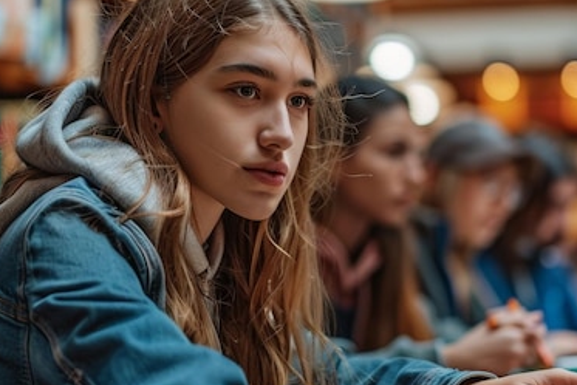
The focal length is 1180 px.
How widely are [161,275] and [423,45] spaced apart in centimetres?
810

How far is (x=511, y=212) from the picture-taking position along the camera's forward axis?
4.30 meters

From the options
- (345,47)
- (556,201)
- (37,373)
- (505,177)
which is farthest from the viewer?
(556,201)

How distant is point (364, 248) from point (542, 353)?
1052 mm

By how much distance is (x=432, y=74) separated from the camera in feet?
26.6

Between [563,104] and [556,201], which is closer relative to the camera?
[556,201]

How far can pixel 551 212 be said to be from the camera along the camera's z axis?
4546mm

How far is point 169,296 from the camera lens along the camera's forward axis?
1195 millimetres

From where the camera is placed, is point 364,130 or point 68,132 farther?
point 364,130

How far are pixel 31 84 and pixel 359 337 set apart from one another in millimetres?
1064

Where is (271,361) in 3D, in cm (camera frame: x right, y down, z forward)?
(-2, 20, 141)

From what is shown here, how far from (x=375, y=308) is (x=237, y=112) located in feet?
5.35

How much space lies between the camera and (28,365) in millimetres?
1050

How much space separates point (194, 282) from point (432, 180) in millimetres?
2883

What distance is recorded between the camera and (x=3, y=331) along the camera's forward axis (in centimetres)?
108

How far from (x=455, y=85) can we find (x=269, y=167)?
25.8ft

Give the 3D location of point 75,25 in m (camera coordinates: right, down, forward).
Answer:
(-0.58, -0.45, 3.17)

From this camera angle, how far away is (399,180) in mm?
2815

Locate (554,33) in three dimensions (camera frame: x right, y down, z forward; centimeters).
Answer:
(204, -122, 902)

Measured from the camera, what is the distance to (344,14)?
625 centimetres

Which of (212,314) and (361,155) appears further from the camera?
(361,155)

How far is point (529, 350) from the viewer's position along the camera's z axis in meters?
1.85

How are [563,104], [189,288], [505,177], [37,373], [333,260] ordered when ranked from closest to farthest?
[37,373]
[189,288]
[333,260]
[505,177]
[563,104]
